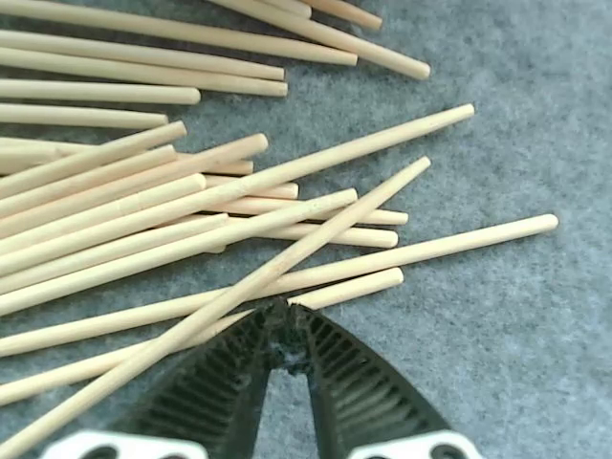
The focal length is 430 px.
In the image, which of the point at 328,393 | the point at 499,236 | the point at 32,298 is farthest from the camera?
the point at 499,236

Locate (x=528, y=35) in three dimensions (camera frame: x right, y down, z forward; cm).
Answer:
(8.0, -7.3, 16.3)

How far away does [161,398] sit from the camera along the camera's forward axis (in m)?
0.085

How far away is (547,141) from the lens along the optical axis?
15.7cm

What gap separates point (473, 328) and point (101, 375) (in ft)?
0.382

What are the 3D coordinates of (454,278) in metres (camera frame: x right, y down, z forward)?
(0.046, 0.016, 0.145)

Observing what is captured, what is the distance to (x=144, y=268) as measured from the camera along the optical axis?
12.9 cm

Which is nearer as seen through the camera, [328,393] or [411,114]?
[328,393]

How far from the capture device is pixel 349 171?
0.484 feet

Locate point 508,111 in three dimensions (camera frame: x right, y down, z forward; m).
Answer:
(0.069, -0.043, 0.157)

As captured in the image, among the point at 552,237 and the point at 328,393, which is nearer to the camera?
the point at 328,393

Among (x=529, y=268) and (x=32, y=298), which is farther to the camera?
(x=529, y=268)

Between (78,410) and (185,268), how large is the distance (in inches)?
1.91

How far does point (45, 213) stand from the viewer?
0.417ft

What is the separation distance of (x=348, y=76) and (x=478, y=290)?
0.087 meters

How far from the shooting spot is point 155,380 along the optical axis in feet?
0.430

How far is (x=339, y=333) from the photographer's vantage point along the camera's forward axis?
108 millimetres

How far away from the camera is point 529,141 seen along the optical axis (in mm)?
156

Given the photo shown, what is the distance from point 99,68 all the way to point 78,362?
92mm

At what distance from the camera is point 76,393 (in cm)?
12.1

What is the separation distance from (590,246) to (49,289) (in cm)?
17.6

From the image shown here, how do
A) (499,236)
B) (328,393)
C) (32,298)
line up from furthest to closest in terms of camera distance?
1. (499,236)
2. (32,298)
3. (328,393)

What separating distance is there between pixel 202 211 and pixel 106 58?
0.200 feet
